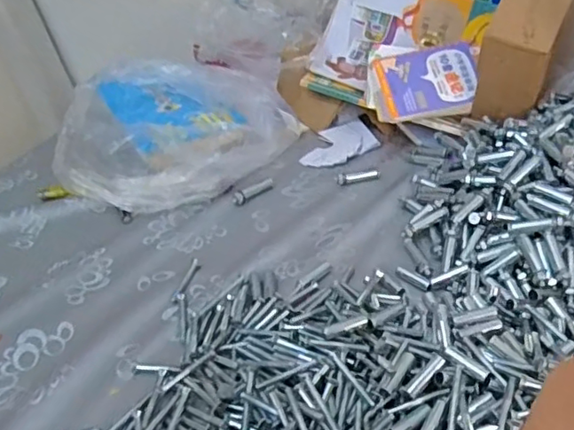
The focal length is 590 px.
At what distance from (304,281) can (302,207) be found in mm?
129

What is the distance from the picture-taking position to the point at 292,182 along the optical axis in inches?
28.33

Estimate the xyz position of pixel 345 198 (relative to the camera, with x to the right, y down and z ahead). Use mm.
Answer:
(72, -18, 682)

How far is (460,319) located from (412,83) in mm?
347

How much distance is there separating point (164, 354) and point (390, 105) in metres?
0.393

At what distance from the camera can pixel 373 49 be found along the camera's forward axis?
30.76 inches

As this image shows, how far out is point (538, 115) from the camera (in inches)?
25.43

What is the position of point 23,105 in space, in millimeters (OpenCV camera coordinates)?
(-590, -243, 1452)

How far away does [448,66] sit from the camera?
2.384ft

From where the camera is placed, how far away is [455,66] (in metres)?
0.725

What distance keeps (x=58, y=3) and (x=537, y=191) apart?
4.013 feet

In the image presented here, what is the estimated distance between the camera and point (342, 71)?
798 mm

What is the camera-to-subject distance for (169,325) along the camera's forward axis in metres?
0.559

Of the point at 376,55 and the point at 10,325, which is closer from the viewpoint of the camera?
the point at 10,325

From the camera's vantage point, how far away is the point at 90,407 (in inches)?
19.83

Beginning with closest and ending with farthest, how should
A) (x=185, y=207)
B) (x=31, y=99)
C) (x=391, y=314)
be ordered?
(x=391, y=314) → (x=185, y=207) → (x=31, y=99)

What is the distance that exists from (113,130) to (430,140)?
0.400 meters

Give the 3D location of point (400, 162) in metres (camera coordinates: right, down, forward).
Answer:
(0.143, -0.063, 0.717)

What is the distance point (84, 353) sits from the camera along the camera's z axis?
550 millimetres

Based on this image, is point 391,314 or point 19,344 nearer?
point 391,314

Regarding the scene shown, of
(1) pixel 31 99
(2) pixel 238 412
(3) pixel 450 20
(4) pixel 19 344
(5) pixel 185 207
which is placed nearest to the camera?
(2) pixel 238 412

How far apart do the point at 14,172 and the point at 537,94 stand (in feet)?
2.162

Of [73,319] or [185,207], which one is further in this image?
[185,207]
